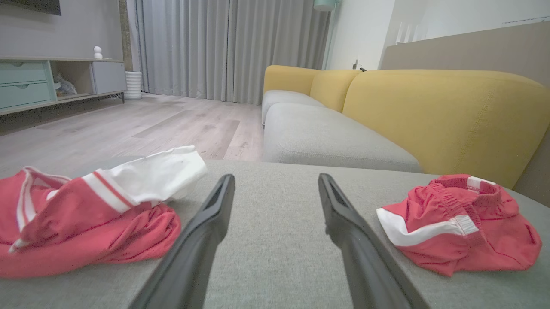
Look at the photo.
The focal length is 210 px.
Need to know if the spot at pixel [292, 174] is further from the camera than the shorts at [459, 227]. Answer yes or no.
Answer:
yes
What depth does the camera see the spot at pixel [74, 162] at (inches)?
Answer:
approx. 43 in
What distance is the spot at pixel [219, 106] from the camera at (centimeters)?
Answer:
approx. 307 cm
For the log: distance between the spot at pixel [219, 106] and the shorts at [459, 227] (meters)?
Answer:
approx. 3.16 m
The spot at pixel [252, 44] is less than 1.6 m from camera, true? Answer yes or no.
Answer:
no
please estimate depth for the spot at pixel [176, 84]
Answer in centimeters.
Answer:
approx. 345 cm
